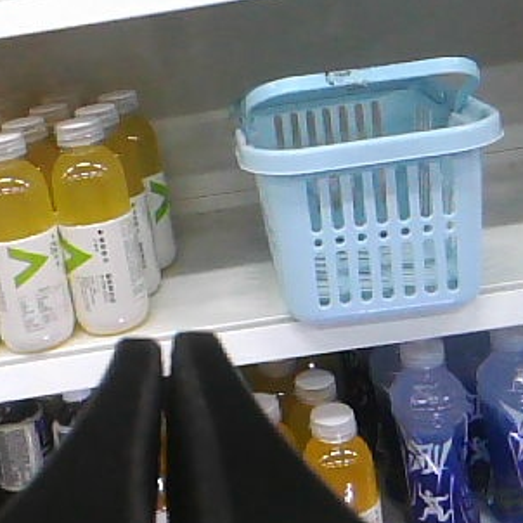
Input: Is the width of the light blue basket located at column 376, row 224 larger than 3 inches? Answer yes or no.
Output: yes
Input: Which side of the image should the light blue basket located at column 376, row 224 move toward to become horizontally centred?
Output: left
